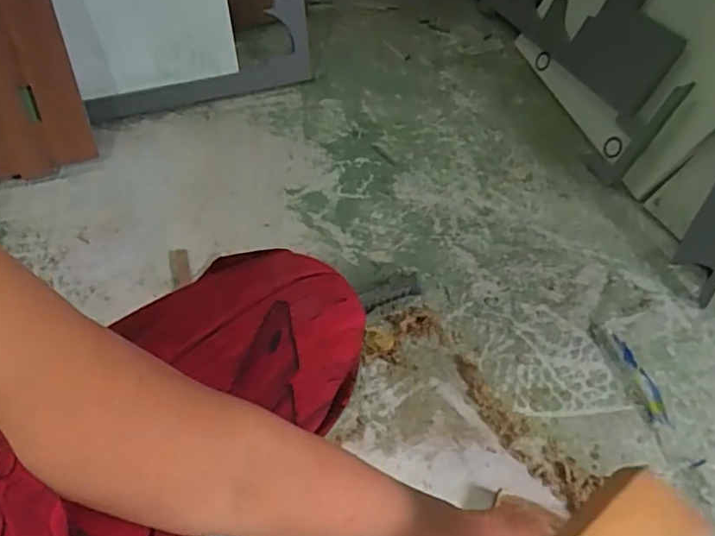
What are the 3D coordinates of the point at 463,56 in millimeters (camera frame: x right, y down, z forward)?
(201, -406, 1173)

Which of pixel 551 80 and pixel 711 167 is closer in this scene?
pixel 711 167

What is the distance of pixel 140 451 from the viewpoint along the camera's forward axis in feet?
0.92

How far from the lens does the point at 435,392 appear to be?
29.91 inches

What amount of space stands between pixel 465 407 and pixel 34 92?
0.76m

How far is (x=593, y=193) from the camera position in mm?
982

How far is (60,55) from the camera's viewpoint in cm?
87.1

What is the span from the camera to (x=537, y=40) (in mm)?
1167

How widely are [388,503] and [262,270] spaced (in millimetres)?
184

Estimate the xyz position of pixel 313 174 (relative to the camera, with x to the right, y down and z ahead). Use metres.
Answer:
(-0.072, -0.148, 0.952)

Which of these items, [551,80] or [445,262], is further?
[551,80]

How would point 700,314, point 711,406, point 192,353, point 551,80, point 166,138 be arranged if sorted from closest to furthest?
1. point 192,353
2. point 711,406
3. point 700,314
4. point 166,138
5. point 551,80

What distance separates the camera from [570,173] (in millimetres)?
986

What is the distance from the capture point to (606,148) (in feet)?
3.33

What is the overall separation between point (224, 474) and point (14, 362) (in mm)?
145

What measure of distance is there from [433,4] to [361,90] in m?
0.30

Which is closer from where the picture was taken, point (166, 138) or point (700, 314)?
point (700, 314)

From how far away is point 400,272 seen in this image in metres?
0.85

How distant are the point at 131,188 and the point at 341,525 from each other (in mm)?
680

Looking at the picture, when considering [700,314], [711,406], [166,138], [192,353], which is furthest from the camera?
[166,138]

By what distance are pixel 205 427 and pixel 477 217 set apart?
69.1 cm

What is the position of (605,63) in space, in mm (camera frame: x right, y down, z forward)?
(393, -325, 987)

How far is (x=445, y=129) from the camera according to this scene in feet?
3.43
